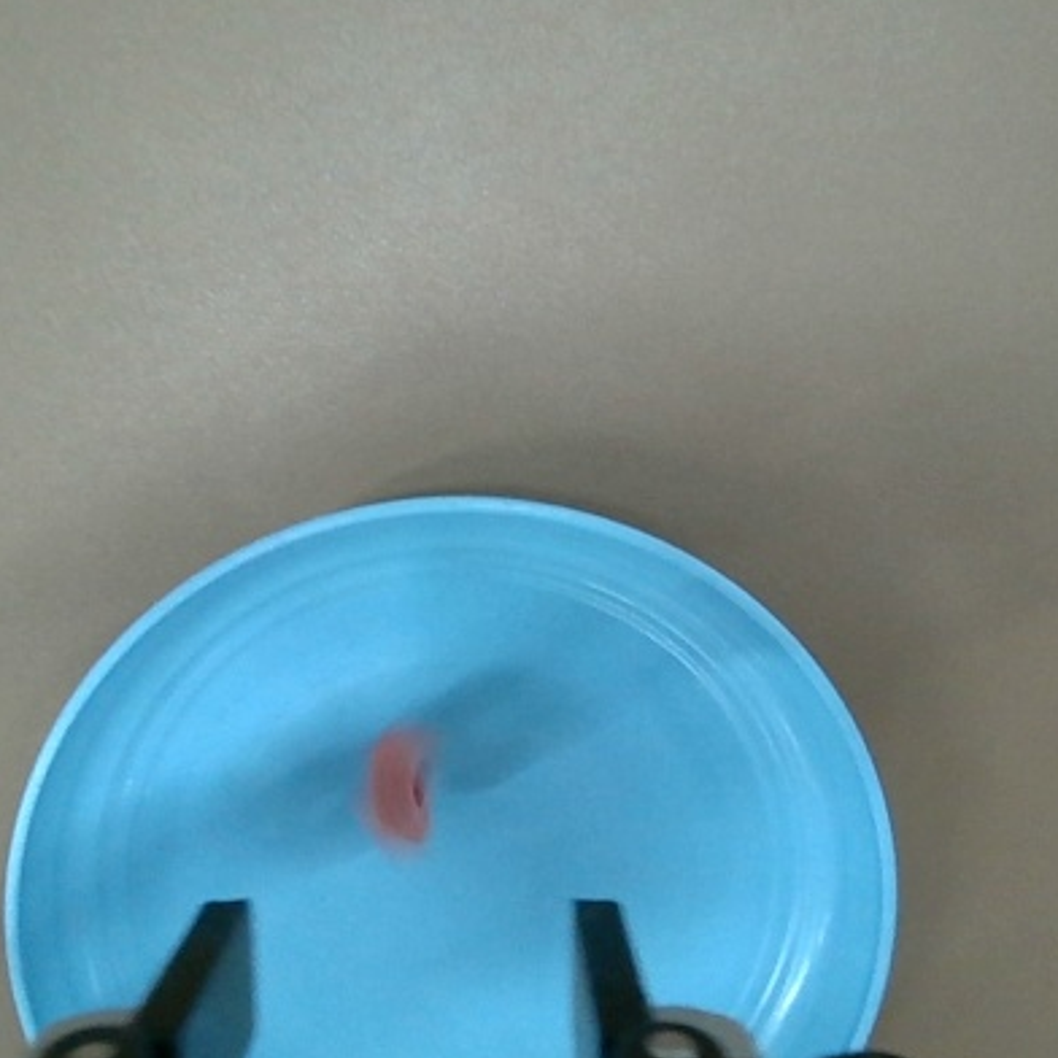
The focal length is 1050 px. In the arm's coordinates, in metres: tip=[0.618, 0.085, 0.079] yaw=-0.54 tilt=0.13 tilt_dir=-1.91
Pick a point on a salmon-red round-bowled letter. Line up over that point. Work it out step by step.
Salmon-red round-bowled letter: pixel (406, 786)
Spot straight below the gripper: (421, 759)
Gap right in the image ~ -0.004 m
Gap up in the image ~ -0.006 m
Image right, in the arm's axes = (cos(yaw), sin(yaw)) = (cos(-0.54), sin(-0.54)) = (0.858, -0.514)
Image up, in the arm's axes = (-sin(yaw), cos(yaw)) = (0.514, 0.858)
Move = gap right * image right + gap up * image up = -0.004 * (0.858, -0.514) + (-0.006) * (0.514, 0.858) = (-0.007, -0.003) m
Goal = tip + move = (0.618, 0.085) + (-0.007, -0.003) = (0.611, 0.082) m
Length of the move = sqrt((-0.007)**2 + (-0.003)**2) = 0.008 m
Lined up before moving (within 0.02 m)? 0.008 < 0.02, so yes
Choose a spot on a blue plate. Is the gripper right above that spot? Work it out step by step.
Blue plate: pixel (684, 740)
Spot straight below the gripper: (421, 759)
Gap right in the image ~ 0.060 m
Gap up in the image ~ 0.002 m
Image right, in the arm's axes = (cos(yaw), sin(yaw)) = (cos(-0.54), sin(-0.54)) = (0.858, -0.514)
Image up, in the arm's axes = (-sin(yaw), cos(yaw)) = (0.514, 0.858)
Move = gap right * image right + gap up * image up = 0.060 * (0.858, -0.514) + 0.002 * (0.514, 0.858) = (0.053, -0.029) m
Goal = tip + move = (0.618, 0.085) + (0.053, -0.029) = (0.671, 0.056) m
Length of the move = sqrt(0.053**2 + (-0.029)**2) = 0.060 m
Lined up (within 0.02 m)? 0.060 >= 0.02, so no
